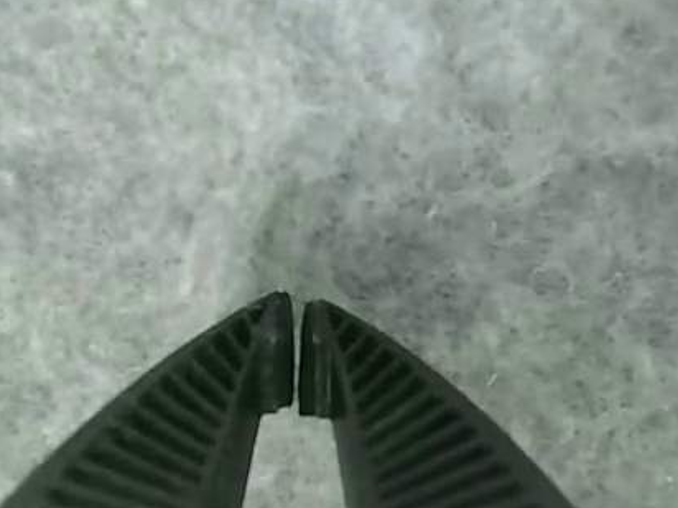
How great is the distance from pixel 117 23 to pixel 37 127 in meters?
0.023

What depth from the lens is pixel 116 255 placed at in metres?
0.132

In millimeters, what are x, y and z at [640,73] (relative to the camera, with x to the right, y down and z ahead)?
(53, -32, 129)

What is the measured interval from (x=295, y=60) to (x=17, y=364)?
73 millimetres

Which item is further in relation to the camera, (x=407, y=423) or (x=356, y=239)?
(x=356, y=239)

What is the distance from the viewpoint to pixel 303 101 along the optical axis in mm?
128

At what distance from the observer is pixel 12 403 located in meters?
0.136

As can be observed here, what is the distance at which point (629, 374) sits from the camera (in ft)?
0.453

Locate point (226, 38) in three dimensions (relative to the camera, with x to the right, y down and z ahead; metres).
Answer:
(-0.019, -0.037, 0.126)

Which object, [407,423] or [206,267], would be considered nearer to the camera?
[407,423]

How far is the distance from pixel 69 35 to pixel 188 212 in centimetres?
3.6

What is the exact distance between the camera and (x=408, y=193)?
0.131 metres

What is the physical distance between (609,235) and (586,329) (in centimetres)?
1.7

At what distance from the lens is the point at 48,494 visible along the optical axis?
8.6 cm

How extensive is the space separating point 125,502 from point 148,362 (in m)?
0.051

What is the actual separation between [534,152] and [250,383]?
0.208 ft

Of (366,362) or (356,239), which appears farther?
(356,239)

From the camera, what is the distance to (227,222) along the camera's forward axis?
13.1 cm

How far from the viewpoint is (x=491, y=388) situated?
0.138m

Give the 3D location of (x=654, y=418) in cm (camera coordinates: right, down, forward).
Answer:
(5.7, 3.0, 14.0)

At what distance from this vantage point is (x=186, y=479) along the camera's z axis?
8.9 centimetres
